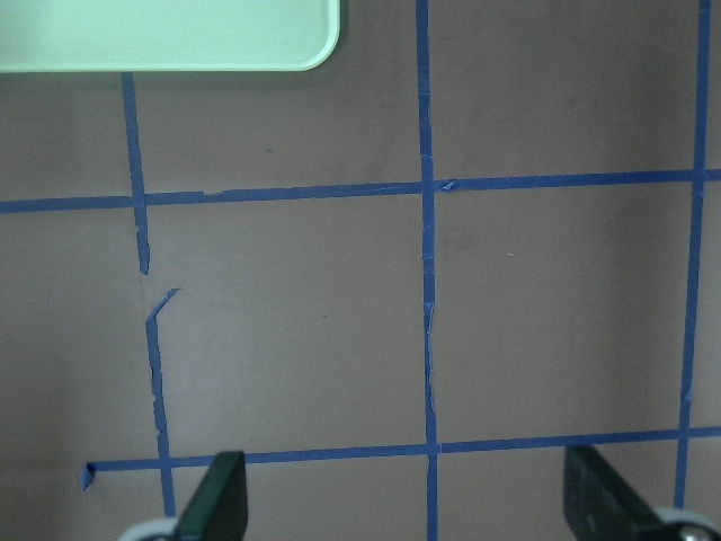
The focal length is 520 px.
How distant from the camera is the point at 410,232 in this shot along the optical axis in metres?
0.460

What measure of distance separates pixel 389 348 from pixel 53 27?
1.265 feet

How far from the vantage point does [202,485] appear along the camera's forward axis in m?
0.126

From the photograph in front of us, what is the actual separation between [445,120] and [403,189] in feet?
0.223

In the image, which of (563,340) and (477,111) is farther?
(563,340)

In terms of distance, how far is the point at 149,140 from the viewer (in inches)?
17.21

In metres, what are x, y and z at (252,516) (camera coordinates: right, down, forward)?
(-0.105, 0.236, 0.504)

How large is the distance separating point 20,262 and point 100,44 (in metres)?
0.197

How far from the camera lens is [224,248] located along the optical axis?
1.496 ft

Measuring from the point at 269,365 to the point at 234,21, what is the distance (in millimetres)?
293

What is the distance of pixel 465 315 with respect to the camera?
47.5cm

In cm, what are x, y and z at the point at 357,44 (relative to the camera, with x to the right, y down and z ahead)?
(-0.4, -18.7, 43.0)

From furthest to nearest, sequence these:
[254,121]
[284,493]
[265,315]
[284,493] → [265,315] → [254,121]

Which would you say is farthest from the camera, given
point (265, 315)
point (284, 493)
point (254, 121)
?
point (284, 493)

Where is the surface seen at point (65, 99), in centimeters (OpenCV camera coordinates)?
(-24.4, -14.2, 42.9)

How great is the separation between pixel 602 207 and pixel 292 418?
339mm

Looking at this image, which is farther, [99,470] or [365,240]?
[99,470]

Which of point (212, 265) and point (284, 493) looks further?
point (284, 493)

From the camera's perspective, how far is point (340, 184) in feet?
1.476

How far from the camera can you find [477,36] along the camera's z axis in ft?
1.417

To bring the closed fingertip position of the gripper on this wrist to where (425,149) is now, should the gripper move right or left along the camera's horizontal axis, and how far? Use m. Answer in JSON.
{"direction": "right", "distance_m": 0.042}

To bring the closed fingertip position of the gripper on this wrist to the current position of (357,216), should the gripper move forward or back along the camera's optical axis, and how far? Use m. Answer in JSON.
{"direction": "forward", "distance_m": 0.295}

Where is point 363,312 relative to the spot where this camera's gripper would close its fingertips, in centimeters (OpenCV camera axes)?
(-1.1, -2.1, 31.1)

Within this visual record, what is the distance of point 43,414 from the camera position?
477 mm

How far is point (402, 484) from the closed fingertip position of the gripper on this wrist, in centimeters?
37.4

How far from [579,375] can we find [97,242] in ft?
1.480

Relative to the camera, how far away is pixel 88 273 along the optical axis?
0.455m
